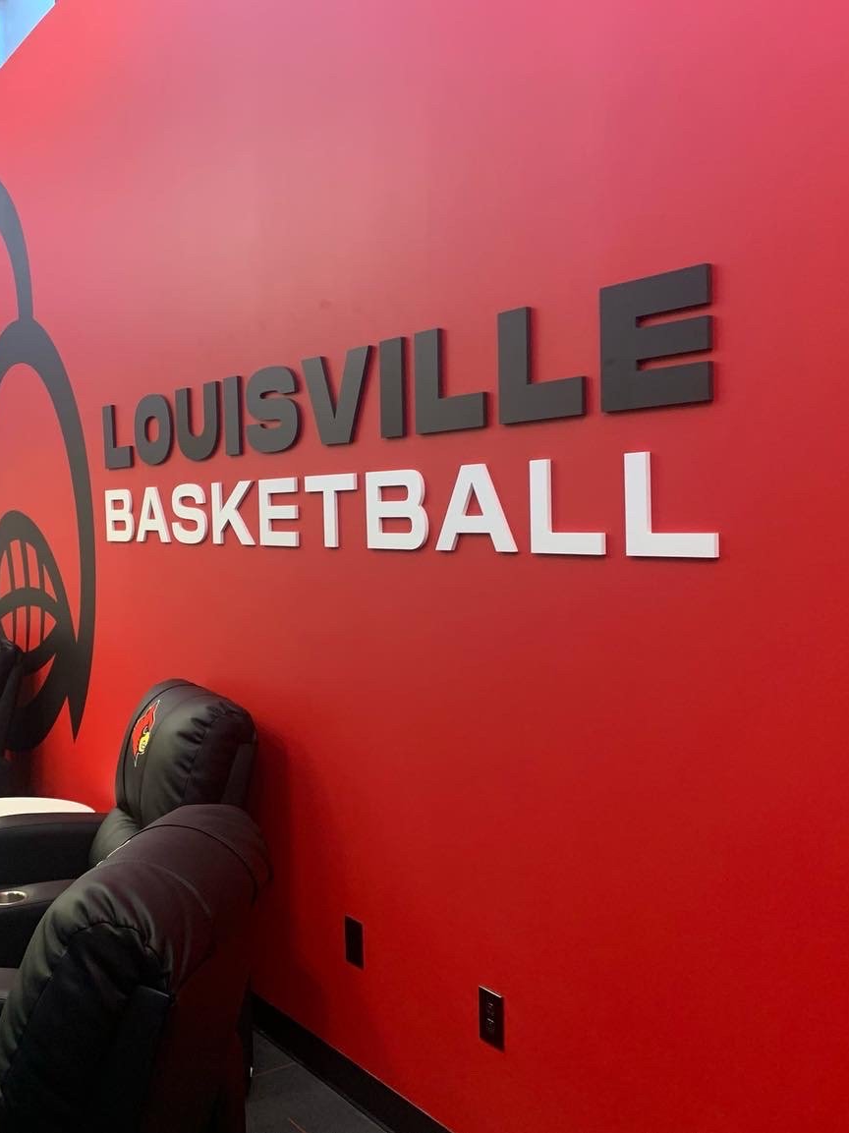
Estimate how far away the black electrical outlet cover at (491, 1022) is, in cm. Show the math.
Opposite edges: (492, 989), (492, 1047)
Actual span ≈ 12.4 cm
Span in the image = 1047 − 989 = 58 px
Focal length ≈ 1020 px
Depth = focal length × actual span / span in the image = 1020 × 12.4 / 58 = 218.1 cm
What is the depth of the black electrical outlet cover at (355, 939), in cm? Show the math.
Opposite edges: (353, 917), (354, 967)
Actual span ≈ 12.4 cm
Span in the image = √((354 − 353)² + (967 − 917)²) = 50 px
Depth = focal length × actual span / span in the image = 1020 × 12.4 / 50 = 253.0 cm
